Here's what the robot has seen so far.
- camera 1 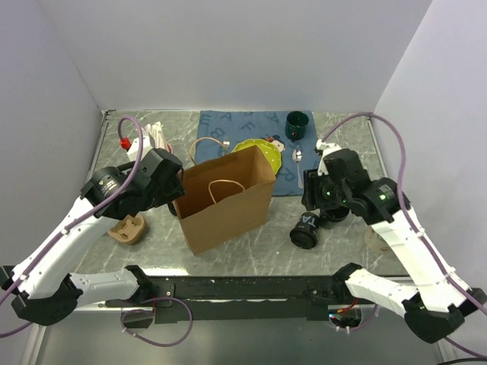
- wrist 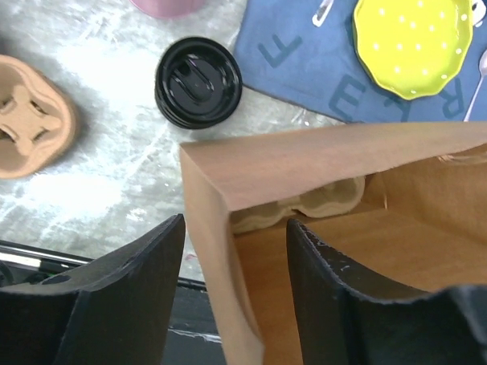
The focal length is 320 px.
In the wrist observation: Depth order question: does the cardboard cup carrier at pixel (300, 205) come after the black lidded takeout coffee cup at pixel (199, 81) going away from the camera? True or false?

True.

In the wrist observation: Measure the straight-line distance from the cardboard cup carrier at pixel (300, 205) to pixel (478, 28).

Around 39.8 cm, point to point.

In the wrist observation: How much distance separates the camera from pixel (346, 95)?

Maybe 44.6 cm.

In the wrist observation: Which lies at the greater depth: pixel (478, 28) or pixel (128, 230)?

Pixel (478, 28), it's more distant.

